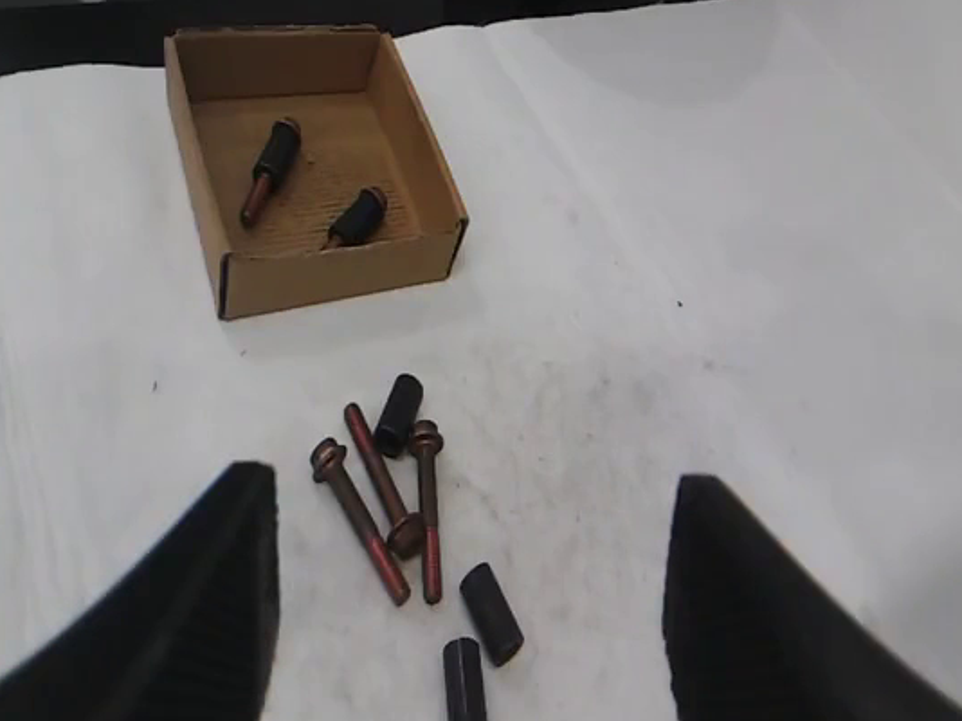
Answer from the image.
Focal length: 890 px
the box at pixel (314,276) - width	13.7 centimeters
distance camera to the bolts at pixel (381,491)	38.7 centimeters
spatial distance the box at pixel (314,276) to the bolts at pixel (381,491)	11.0 centimeters
